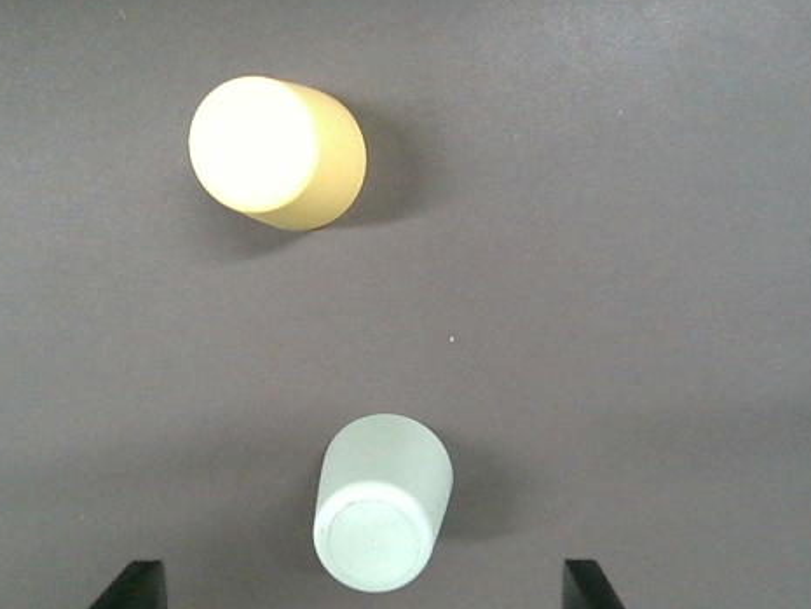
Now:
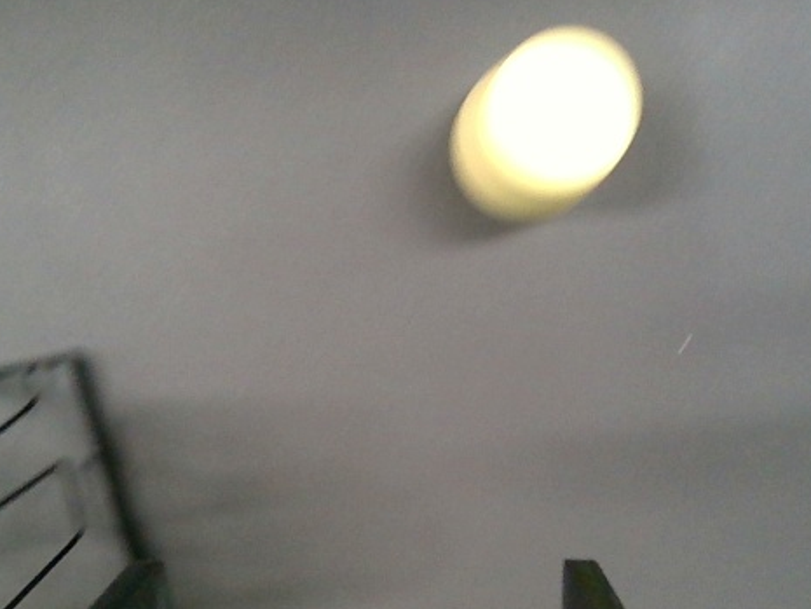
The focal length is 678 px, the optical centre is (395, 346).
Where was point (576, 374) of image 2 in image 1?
[356, 371]
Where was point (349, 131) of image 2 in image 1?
[130, 163]
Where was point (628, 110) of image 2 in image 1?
[302, 139]
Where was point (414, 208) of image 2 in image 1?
[194, 228]
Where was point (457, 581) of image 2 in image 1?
[271, 565]
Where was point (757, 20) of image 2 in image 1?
[486, 39]
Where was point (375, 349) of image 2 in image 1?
[174, 357]
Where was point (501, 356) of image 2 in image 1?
[286, 358]
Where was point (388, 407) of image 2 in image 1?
[191, 408]
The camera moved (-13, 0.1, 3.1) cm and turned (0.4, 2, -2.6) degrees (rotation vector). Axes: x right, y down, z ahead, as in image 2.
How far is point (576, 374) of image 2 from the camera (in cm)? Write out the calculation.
Same point in image 1: (356, 371)
Lens distortion: small
With the camera's turn undone = (356, 371) rotated by (-0.4, -2, 2.6) degrees = (331, 373)
Parallax in x = 331 - 576 = -245 px
Pixels from centre = 331 - 395 = -64 px
Depth = (focal length * move right - pixels from centre * move ahead) / parallax = (678 * (-13) - (-64) * 3.1) / (-245) = (-8814 - (-198.4)) / (-245) = -8615.6 / (-245) = 35.2 cm
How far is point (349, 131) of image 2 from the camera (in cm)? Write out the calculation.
Same point in image 1: (130, 163)
Lens distortion: small
With the camera's turn undone = (130, 163) rotated by (-0.4, -2, 2.6) degrees = (112, 153)
Parallax in x = 112 - 349 = -237 px
Pixels from centre = 112 - 395 = -283 px
Depth = (focal length * move right - pixels from centre * move ahead) / parallax = (678 * (-13) - (-283) * 3.1) / (-237) = (-8814 - (-877.3)) / (-237) = -7936.7 / (-237) = 33.5 cm
